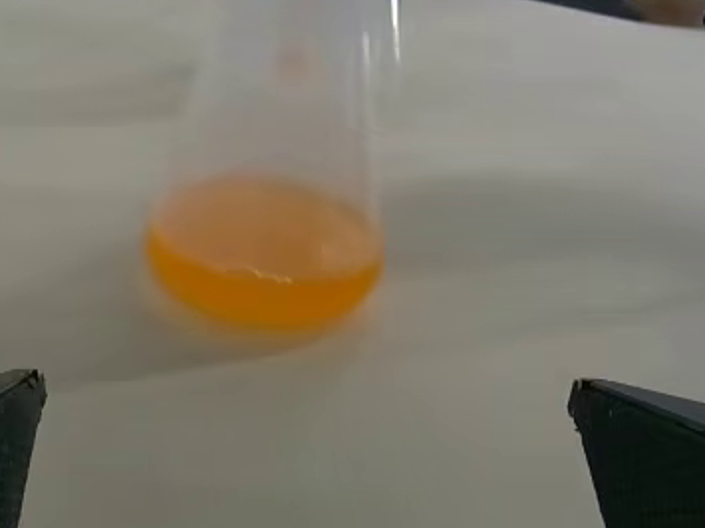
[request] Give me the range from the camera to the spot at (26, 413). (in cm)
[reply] 9
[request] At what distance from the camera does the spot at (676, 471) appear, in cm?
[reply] 8
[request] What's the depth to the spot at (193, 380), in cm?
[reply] 24
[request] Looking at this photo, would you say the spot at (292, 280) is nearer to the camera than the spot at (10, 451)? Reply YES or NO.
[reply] NO
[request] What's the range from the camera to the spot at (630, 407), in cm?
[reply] 9
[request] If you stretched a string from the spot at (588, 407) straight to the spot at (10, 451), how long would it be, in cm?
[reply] 7
